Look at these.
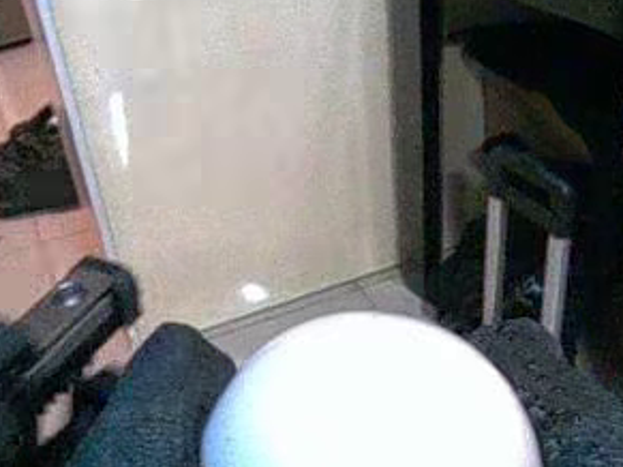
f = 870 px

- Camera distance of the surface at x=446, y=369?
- approx. 0.075 meters
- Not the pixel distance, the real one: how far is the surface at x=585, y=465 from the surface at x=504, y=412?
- approx. 0.008 meters
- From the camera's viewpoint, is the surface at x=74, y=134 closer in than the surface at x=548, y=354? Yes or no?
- no
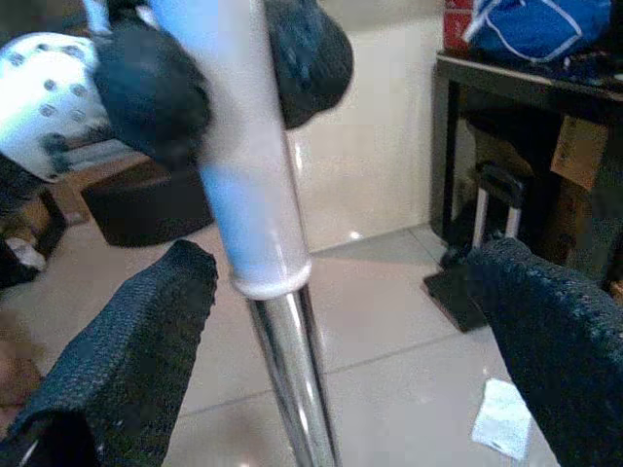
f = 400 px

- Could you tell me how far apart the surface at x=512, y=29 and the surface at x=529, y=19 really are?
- approx. 0.038 meters
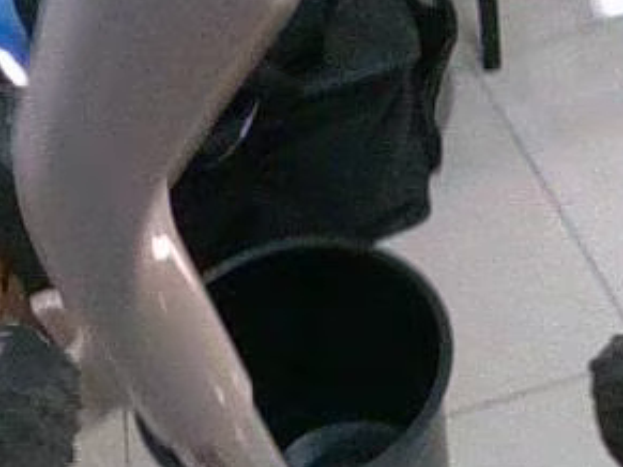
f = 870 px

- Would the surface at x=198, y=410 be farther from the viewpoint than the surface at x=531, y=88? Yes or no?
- no
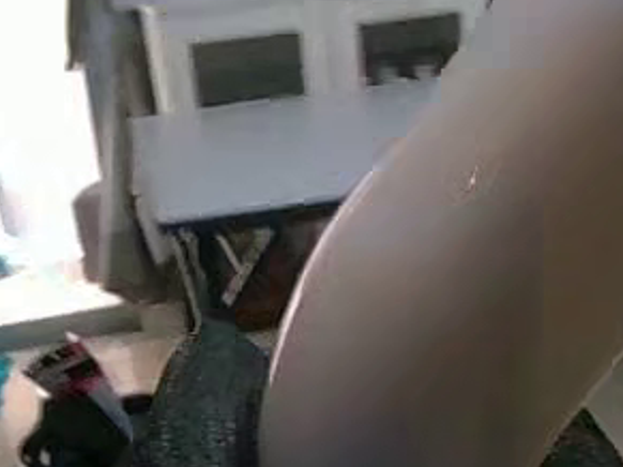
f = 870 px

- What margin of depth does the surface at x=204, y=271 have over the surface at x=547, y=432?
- approx. 0.901 meters
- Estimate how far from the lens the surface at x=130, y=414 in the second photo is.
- approx. 0.062 meters
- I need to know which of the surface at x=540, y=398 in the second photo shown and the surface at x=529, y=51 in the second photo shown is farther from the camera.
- the surface at x=529, y=51 in the second photo shown
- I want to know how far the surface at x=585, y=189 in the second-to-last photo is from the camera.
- approx. 1.050 meters
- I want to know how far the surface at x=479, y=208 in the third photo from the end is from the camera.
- approx. 1.142 meters
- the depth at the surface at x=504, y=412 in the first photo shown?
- approx. 0.072 meters
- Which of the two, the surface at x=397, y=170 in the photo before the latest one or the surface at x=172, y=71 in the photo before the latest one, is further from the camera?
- the surface at x=397, y=170 in the photo before the latest one
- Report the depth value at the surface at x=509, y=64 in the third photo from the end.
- approx. 1.009 meters
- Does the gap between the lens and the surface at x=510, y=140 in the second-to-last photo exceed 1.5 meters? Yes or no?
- no
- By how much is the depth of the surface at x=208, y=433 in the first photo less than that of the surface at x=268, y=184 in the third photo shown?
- 0.884 meters
